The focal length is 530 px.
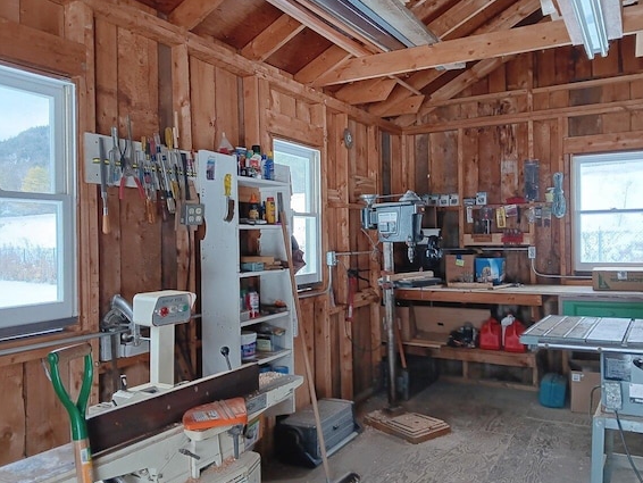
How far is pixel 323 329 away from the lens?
13.3 ft

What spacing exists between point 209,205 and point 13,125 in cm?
98

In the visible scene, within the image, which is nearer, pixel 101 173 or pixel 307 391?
pixel 101 173

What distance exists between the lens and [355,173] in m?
4.60

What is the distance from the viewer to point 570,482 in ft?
9.97

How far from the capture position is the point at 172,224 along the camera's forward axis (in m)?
2.78

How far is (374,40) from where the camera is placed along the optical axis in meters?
3.21

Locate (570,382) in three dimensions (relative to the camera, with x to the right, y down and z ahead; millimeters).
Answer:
(2019, 1142, 4349)

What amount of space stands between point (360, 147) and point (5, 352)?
11.1 ft

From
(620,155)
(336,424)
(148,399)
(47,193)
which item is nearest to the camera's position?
(148,399)

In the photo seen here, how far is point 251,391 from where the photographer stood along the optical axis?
192 centimetres

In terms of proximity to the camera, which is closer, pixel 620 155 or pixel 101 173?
pixel 101 173

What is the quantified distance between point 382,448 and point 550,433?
48.7 inches

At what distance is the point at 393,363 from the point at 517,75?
290 cm

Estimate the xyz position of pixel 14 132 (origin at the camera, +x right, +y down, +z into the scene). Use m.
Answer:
(-1.24, -0.44, 2.12)

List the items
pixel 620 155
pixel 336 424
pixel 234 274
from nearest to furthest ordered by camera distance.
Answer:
pixel 234 274, pixel 336 424, pixel 620 155

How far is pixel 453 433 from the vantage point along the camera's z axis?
381 centimetres

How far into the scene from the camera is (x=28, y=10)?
2.16m

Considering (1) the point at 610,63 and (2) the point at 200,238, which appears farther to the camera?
(1) the point at 610,63

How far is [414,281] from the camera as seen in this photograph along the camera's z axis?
4.43 meters

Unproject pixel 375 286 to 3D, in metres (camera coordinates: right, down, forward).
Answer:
(0.49, 0.42, 4.88)

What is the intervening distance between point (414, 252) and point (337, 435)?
2115mm

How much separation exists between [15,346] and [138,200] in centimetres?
87
